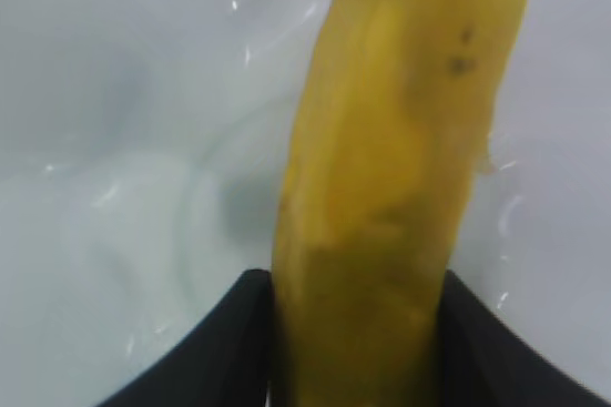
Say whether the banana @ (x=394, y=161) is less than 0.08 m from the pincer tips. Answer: Yes
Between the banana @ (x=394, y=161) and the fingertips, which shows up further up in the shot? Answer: The banana @ (x=394, y=161)
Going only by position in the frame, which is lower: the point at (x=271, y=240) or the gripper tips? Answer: The gripper tips
